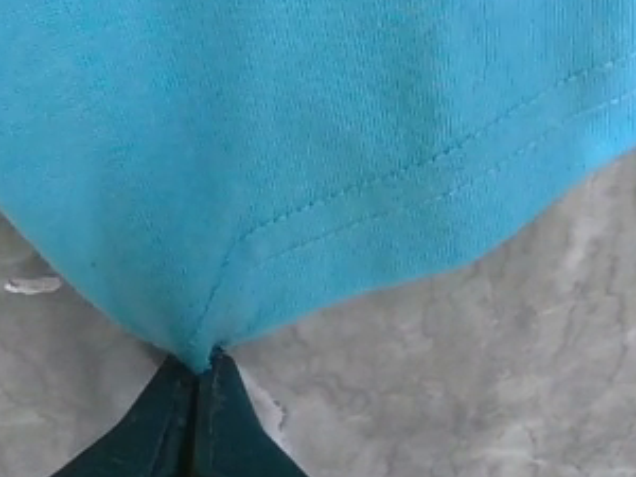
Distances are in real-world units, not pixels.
Pixel (223, 244) and pixel (126, 238) are 0.016 m apart.
Pixel (41, 128) has a depth from the camera of 0.114 m.
Measured from the camera, pixel (552, 85) is 0.131 m away.
